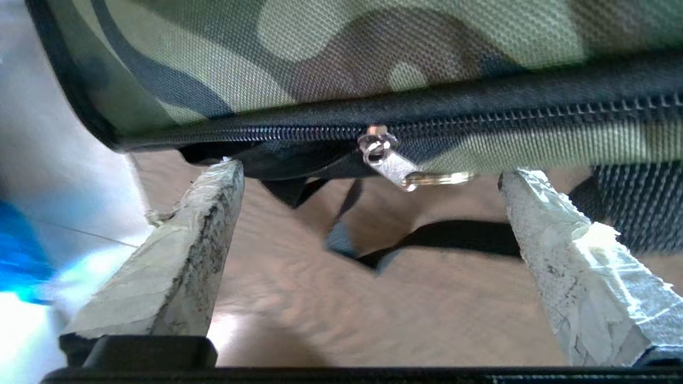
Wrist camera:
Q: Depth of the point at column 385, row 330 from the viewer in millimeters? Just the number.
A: 345
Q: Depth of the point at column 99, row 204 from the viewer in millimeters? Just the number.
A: 773
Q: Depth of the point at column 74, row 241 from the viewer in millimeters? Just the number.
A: 1029
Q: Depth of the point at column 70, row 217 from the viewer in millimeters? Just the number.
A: 977
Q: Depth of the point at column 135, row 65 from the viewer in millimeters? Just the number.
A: 126
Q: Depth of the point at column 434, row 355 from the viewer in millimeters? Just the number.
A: 317
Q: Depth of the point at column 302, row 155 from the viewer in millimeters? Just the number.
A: 121
